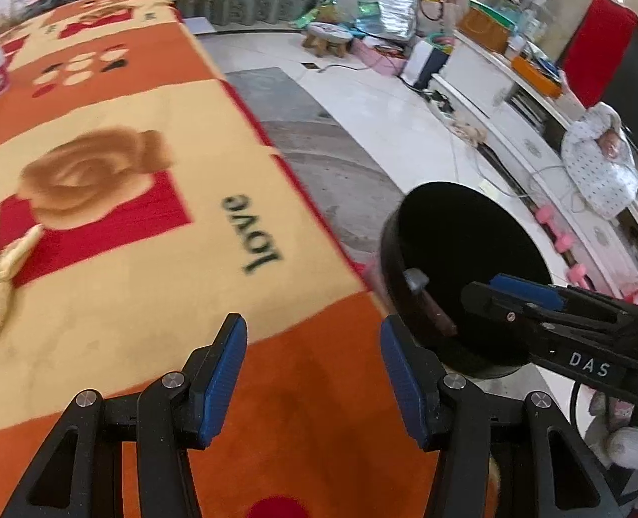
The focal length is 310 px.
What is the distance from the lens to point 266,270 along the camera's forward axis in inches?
7.11

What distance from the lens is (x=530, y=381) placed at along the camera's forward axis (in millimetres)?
755

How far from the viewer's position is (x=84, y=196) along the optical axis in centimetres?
17.0

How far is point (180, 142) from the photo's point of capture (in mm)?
217

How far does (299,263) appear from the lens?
0.621 ft

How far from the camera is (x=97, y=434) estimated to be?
5.3 cm

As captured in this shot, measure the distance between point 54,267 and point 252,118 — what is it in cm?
20.6

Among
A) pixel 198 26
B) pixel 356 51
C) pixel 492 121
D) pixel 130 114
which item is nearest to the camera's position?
pixel 130 114

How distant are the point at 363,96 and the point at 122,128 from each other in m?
1.35

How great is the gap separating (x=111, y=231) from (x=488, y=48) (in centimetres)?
168.0

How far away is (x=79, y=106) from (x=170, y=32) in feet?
0.75

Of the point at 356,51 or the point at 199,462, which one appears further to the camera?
the point at 356,51

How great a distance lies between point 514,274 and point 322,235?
25.4cm

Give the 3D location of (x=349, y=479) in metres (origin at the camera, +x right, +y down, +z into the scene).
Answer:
(0.016, 0.114, 0.130)

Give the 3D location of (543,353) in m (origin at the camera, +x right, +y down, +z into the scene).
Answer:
(0.107, 0.046, 0.114)

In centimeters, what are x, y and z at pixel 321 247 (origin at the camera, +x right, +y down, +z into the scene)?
(0.1, -0.7, 19.9)

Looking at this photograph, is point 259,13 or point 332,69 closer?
point 332,69

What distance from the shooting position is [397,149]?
114.8 centimetres

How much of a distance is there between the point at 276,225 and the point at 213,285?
58 millimetres

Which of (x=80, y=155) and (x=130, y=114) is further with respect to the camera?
(x=130, y=114)

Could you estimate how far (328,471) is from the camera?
130mm

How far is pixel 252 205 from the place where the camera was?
0.20 meters

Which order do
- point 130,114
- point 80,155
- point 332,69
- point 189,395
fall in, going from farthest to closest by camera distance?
point 332,69, point 130,114, point 80,155, point 189,395
